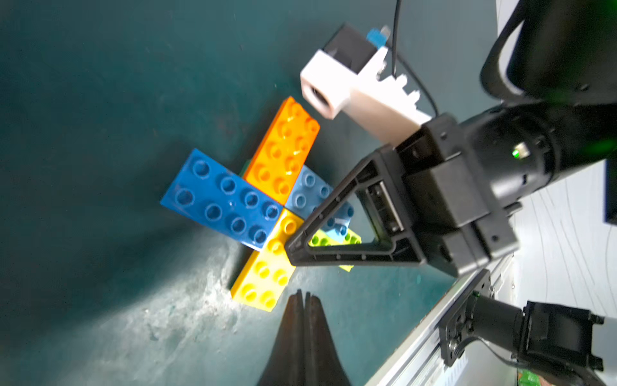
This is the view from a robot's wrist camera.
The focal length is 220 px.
How far off is point (550, 364) from whoever took this picture, in meters? Number only. -> 0.274
which is nearer, point (170, 197) or point (300, 175) -> point (170, 197)
How far from the camera would you say point (456, 13) is, in meters? Number only. -> 0.349
What distance separates point (456, 13) from point (170, 197), in meters? Number only. -> 0.479
i need the depth for point (141, 18)
Measure in meters. Number only. -> 0.114
How far is point (300, 175) from point (218, 213), in meters? Number only. -> 0.059
distance from camera to point (218, 213), in meters? Number only. -> 0.118
please estimate depth for point (58, 245)
Measure in meters. Number only. -> 0.098
